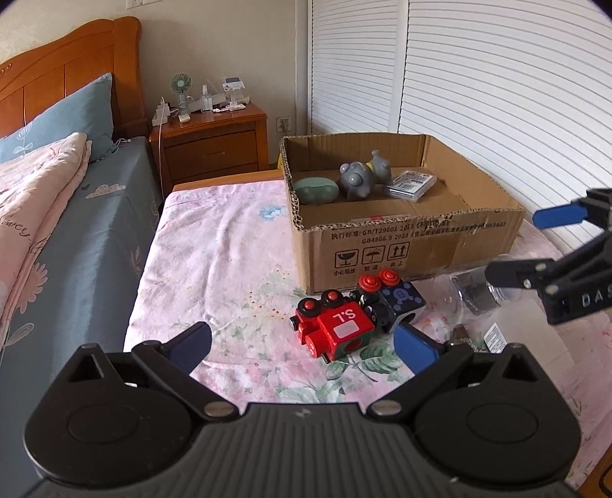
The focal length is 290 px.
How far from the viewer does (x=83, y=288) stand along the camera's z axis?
384mm

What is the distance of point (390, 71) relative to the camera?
2.406 feet

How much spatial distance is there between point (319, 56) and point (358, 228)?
4.348 feet

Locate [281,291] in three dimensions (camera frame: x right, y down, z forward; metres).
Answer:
(-0.020, 0.032, 0.269)

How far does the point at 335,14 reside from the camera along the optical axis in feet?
2.87

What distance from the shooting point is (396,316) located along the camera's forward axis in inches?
8.37

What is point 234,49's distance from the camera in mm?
1103

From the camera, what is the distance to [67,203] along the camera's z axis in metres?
0.59

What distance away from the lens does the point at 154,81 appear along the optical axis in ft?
3.38

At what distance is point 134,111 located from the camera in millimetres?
948

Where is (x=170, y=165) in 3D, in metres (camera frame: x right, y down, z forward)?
(-0.529, -0.368, 1.010)

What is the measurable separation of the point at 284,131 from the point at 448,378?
5.339 ft

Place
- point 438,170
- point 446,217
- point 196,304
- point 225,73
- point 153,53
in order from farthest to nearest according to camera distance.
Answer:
point 225,73, point 153,53, point 438,170, point 196,304, point 446,217

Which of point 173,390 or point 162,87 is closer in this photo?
point 173,390

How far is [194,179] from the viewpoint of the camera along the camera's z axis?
109.8 centimetres

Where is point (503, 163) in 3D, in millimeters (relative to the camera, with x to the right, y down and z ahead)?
(438, -205, 483)

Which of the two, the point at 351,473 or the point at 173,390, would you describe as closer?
the point at 351,473

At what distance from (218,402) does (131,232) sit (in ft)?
2.30

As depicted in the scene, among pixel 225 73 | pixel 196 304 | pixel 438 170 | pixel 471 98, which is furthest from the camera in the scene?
pixel 225 73

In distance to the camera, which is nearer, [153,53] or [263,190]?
[263,190]

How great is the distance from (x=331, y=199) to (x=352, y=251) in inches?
5.32

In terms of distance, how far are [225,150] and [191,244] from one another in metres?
0.87

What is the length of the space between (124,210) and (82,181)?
32.1 centimetres
